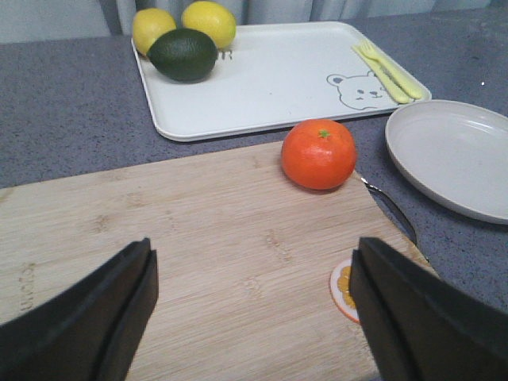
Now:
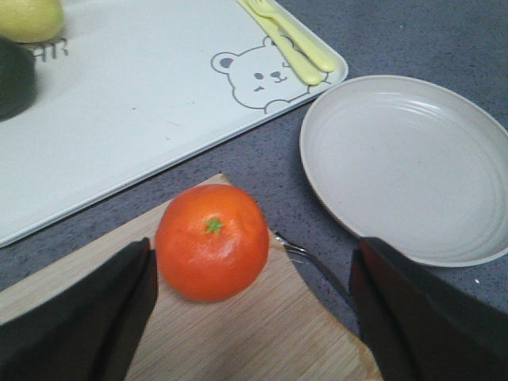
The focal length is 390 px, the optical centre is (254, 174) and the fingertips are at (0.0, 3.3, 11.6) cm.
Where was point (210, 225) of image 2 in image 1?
[322, 133]
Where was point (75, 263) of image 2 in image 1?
[229, 154]
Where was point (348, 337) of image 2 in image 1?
[401, 236]
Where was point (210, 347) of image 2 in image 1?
[306, 214]
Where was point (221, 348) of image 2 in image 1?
[313, 216]
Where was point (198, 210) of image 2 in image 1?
[316, 125]
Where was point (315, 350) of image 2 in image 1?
[377, 235]
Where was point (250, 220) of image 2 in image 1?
[347, 138]
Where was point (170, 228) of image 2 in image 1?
[296, 132]
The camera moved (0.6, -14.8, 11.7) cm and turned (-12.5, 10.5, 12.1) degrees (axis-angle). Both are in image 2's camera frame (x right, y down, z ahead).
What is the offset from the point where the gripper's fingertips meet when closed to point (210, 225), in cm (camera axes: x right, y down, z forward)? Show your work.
In image 1: (322, 133)
Lens distortion: small
Corrected for the turn = (322, 133) rotated by (12.5, -10.5, -12.1) degrees = (232, 39)
Shift in y = 39 − 225 = -186 px
Pixels from centre = 39 − 174 = -135 px
Depth = (focal length × move down − pixels from centre × move ahead) ÷ shift = (390 × (-14.8) − (-135) × 11.7) ÷ (-186) = (-5772 − (-1579.5)) ÷ (-186) = -4192.5 ÷ (-186) = 22.5 cm
Right of the camera = (x − centre x) × depth ÷ focal length = (210 − 254) × 22.5 ÷ 390 = -2.5 cm
Down from the camera = (y − centre y) × depth ÷ focal length = (225 − 174) × 22.5 ÷ 390 = 2.9 cm
From the fingertips = (right, down, depth) − fingertips = (-2.5, 2.9, 22.5) − (0.0, 3.3, 11.6) = (-2.5, -0.4, 10.9) cm
Would closing now pinch that exact spot? no
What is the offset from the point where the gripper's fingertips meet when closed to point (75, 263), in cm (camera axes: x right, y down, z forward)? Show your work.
In image 1: (229, 154)
Lens distortion: small
Corrected for the turn = (229, 154) rotated by (12.5, -10.5, -12.1) degrees = (140, 79)
Shift in y = 79 − 263 = -184 px
Pixels from centre = 79 − 174 = -95 px
Depth = (focal length × move down − pixels from centre × move ahead) ÷ shift = (390 × (-14.8) − (-95) × 11.7) ÷ (-184) = (-5772 − (-1111.5)) ÷ (-184) = -4660.5 ÷ (-184) = 25.3 cm
Right of the camera ≈ -11.4 cm
Down from the camera ≈ 5.7 cm
From the fingertips = (right, down, depth) − fingertips = (-11.4, 5.7, 25.3) − (0.0, 3.3, 11.6) = (-11.4, 2.4, 13.7) cm
Would closing now pinch that exact spot? no
